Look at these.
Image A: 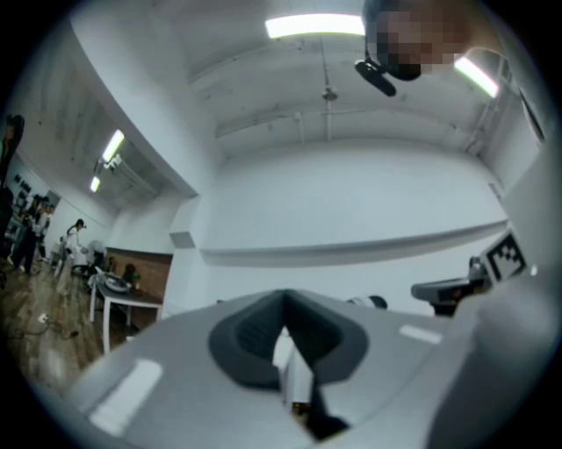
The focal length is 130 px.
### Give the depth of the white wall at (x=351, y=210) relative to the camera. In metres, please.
approximately 1.11 meters

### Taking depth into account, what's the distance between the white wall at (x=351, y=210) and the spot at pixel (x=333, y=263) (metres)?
approximately 0.50 meters

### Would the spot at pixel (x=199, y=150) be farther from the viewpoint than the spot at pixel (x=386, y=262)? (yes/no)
yes

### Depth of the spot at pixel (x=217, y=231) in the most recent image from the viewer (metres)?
approximately 1.35 meters

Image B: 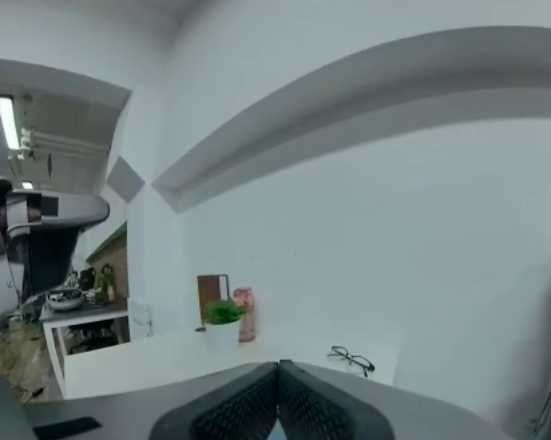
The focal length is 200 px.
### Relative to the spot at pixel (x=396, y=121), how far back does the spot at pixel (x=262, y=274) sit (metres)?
approximately 0.20 meters

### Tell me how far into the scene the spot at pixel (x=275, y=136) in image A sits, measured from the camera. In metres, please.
approximately 1.77 meters

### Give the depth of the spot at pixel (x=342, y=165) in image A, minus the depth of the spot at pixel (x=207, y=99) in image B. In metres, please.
0.68 meters

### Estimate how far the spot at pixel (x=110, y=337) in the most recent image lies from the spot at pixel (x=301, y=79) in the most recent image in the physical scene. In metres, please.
approximately 3.65 meters

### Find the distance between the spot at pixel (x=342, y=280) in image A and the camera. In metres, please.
approximately 1.00 meters

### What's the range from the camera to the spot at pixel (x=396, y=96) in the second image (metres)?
approximately 0.48 meters

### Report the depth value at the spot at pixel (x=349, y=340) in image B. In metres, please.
approximately 0.45 meters

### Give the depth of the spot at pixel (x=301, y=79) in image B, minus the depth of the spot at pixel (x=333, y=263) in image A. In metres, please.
-0.60 meters

